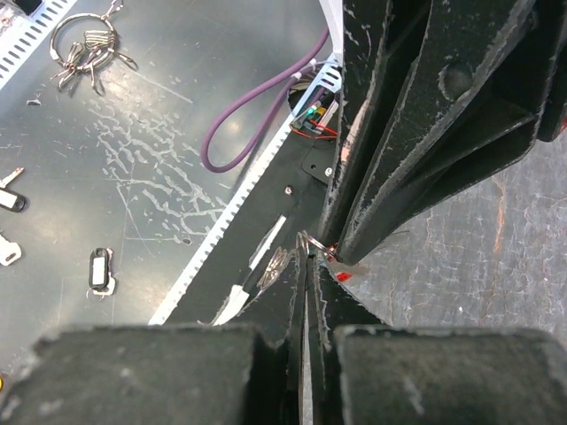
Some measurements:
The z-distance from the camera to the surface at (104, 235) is 46.5 centimeters.
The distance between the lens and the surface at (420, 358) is 3.2 centimeters.
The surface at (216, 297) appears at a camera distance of 44.0 centimeters.
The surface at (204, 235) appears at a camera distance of 45.6 centimeters.
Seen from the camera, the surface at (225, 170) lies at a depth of 46.8 centimeters.
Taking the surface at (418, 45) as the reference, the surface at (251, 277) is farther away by 34.3 centimeters.
